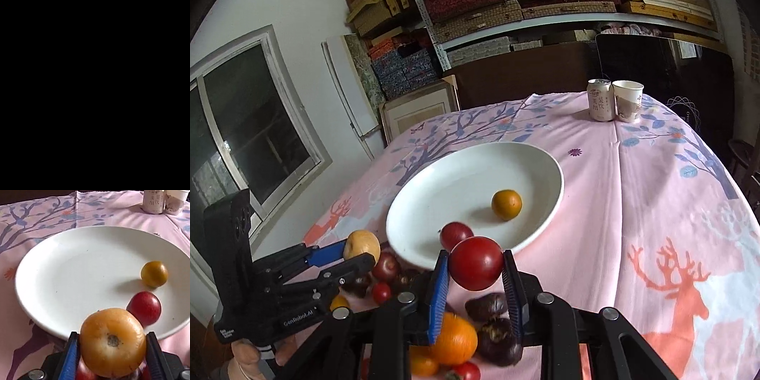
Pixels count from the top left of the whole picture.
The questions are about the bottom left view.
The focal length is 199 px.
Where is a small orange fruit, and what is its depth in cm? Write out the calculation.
Pixel: (154, 274)
Endpoints: (148, 262), (160, 286)
Size in pixels = sqrt((160 - 148)^2 + (286 - 262)^2) = 27 px
Physical size: about 3.7 cm
Distance = focal length * physical size / size in pixels = 199 * 3.7 / 27 = 27.3 cm
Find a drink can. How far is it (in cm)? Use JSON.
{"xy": [154, 197], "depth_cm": 51.3}
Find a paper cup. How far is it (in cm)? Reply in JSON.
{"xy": [177, 198], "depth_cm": 51.3}
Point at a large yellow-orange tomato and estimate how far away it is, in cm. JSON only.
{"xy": [112, 342], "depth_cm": 11.0}
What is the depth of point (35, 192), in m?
1.058
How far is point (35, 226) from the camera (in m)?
0.449
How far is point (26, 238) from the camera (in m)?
0.388
